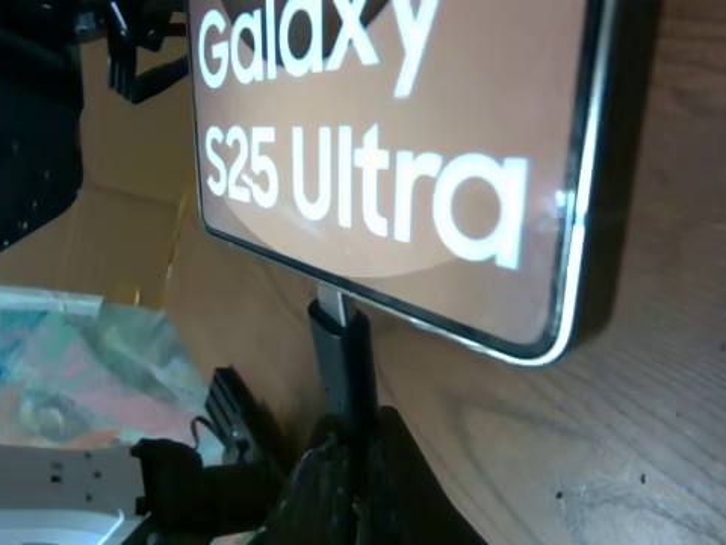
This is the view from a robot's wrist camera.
offset to the phone at (x=401, y=115), gripper frame:
0.2 inches right, 2.5 inches up, 0.8 inches back
